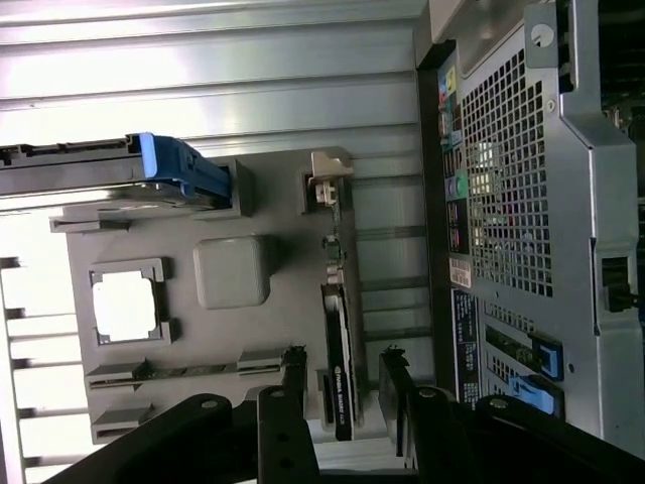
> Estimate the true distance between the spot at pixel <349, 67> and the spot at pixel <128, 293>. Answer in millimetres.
235 millimetres or so.
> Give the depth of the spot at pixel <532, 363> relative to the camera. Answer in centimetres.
19.1 centimetres, roughly.
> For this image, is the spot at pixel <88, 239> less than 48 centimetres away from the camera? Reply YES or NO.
YES.
